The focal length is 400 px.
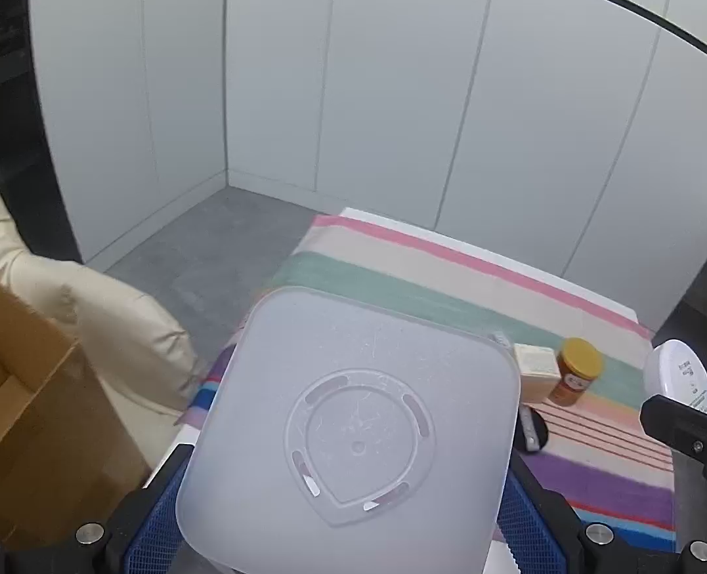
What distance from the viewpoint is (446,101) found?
43.91 inches

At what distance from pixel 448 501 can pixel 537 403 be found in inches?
15.36

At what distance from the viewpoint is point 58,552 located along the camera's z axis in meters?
0.05

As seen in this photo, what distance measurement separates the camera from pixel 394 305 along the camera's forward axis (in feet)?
1.69

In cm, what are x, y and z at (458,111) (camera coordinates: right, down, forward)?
(31.7, -54.3, 112.0)

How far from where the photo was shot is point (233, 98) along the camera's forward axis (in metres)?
1.41

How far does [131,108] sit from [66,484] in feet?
3.97

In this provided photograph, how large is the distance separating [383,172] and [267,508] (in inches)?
53.25

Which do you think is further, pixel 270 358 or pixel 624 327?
pixel 624 327

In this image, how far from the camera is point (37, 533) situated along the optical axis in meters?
0.17

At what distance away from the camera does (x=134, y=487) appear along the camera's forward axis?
0.940 ft

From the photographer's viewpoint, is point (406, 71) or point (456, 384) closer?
point (456, 384)

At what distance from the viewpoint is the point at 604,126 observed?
93.2cm

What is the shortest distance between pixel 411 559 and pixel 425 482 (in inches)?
0.80

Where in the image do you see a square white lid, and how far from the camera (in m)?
(352, 451), 0.094 m

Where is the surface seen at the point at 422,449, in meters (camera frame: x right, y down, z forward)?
(0.018, 0.040, 0.094)

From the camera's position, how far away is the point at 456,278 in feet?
1.89

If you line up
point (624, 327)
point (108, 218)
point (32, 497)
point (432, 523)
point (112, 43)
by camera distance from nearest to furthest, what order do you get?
point (432, 523) < point (32, 497) < point (624, 327) < point (112, 43) < point (108, 218)
